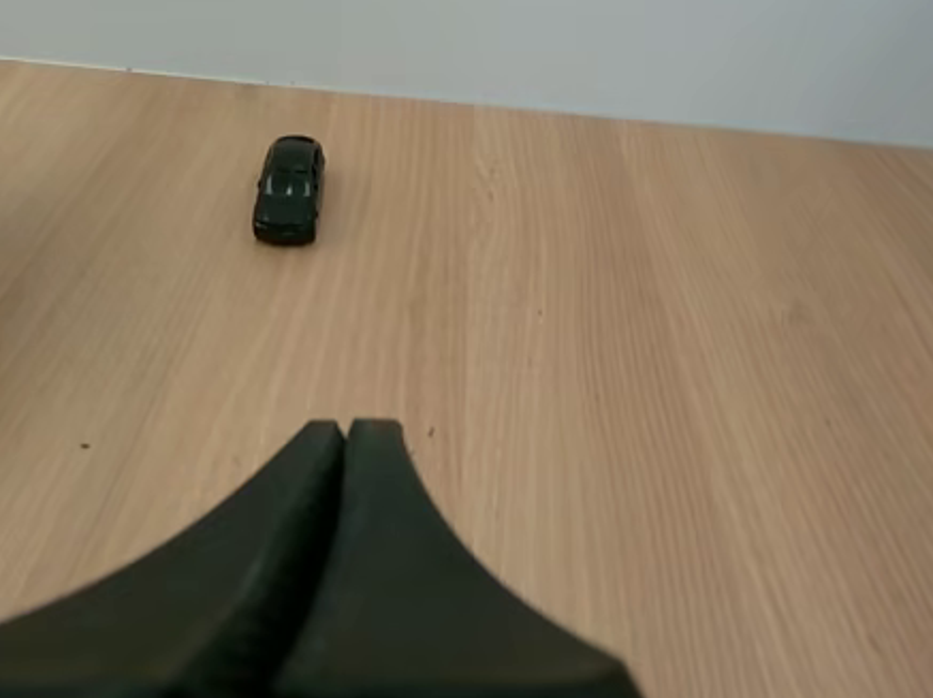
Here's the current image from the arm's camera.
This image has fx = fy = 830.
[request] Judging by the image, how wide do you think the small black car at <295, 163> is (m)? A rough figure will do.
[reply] about 0.03 metres
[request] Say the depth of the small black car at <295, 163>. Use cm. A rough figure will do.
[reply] about 38 centimetres
